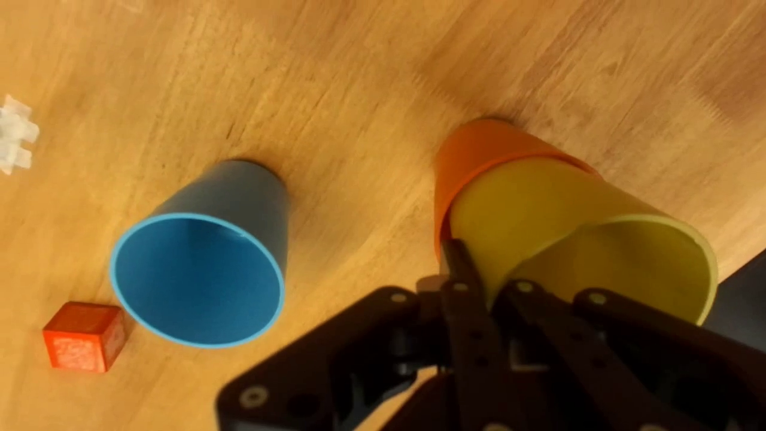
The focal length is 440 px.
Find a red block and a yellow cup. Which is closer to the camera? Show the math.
Red block: at (84, 339), depth ~ 29.0 cm
Yellow cup: at (532, 203), depth ~ 14.9 cm
Depths: 14.9 < 29.0
Closer: yellow cup
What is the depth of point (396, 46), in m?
0.229
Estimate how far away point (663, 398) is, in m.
0.104
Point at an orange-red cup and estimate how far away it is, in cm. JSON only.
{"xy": [478, 147], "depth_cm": 20.7}
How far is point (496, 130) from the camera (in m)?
0.222
